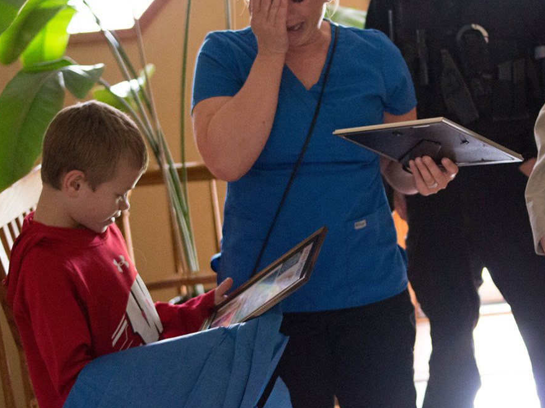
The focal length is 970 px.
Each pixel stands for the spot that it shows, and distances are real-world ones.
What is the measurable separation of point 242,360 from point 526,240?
3.42 feet

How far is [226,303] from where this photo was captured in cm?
163

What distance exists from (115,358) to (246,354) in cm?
19

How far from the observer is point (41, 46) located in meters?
3.38

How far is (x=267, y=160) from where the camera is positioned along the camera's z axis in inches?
65.5

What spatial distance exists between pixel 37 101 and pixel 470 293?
153cm

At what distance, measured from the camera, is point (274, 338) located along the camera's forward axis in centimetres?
150

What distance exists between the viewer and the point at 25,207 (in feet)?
7.70

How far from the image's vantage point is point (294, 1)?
1.60 meters

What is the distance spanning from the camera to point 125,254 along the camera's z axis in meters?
1.73

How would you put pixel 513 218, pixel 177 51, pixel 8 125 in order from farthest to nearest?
1. pixel 177 51
2. pixel 8 125
3. pixel 513 218

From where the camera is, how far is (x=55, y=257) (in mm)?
1523

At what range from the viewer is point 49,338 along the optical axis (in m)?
1.49

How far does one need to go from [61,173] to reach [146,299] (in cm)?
28

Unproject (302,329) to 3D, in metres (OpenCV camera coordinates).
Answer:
(0.05, 0.21, 1.67)

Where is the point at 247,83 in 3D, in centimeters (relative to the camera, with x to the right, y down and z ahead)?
(-4, -20, 160)

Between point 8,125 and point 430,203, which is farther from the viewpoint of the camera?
point 8,125

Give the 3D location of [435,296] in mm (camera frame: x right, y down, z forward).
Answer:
(423, 241, 2498)

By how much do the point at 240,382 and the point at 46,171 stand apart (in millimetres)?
460

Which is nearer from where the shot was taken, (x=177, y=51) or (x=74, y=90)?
(x=74, y=90)

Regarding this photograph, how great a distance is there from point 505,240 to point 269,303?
3.53 feet

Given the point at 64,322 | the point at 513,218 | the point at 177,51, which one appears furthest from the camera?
the point at 177,51
